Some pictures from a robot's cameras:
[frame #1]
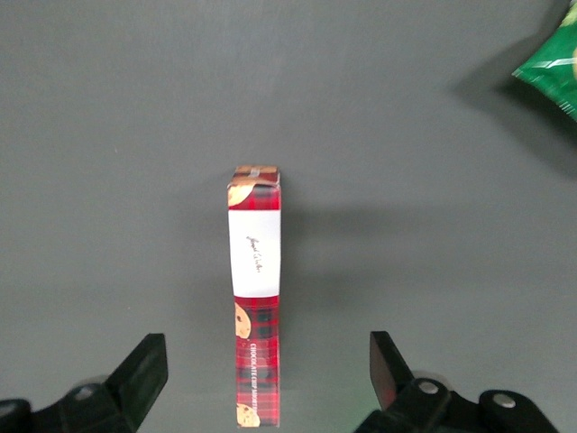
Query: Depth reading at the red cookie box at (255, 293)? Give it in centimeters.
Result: Roughly 29.2 centimetres
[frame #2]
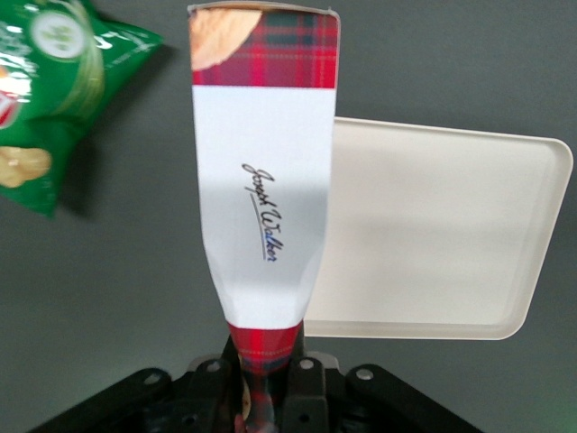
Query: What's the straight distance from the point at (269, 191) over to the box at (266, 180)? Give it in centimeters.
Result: Roughly 0.3 centimetres
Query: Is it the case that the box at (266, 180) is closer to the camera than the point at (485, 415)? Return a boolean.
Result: True
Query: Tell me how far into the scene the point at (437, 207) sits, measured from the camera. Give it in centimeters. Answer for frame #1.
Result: Roughly 35.7 centimetres
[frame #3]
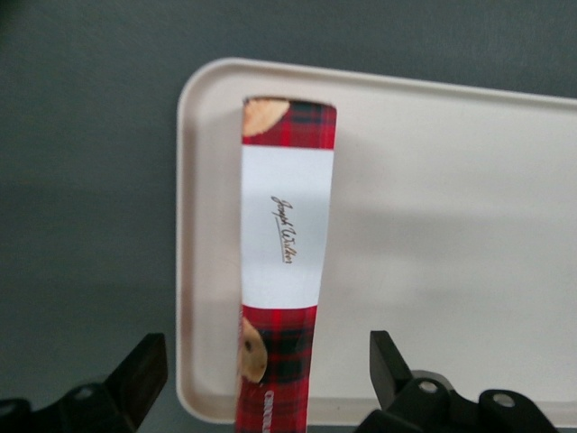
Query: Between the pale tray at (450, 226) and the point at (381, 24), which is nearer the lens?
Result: The point at (381, 24)
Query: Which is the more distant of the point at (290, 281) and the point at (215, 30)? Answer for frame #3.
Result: The point at (215, 30)
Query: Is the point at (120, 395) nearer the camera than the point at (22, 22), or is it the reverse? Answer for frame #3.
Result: The point at (120, 395)
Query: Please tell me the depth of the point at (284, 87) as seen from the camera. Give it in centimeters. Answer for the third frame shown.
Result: Roughly 21.3 centimetres
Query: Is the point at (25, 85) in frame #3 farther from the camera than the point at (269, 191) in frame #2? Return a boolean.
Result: True
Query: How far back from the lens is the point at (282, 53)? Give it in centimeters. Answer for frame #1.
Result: Roughly 31.0 centimetres
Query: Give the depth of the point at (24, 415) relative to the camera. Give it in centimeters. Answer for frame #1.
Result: Roughly 9.8 centimetres
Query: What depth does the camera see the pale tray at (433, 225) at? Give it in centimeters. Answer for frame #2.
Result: Roughly 42.7 centimetres
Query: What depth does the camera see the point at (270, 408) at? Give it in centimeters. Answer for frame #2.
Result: Roughly 12.7 centimetres
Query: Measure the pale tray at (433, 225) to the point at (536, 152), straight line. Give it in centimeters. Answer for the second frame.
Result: Roughly 14.5 centimetres
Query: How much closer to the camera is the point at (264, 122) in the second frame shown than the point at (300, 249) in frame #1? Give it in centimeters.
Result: 26.8 centimetres
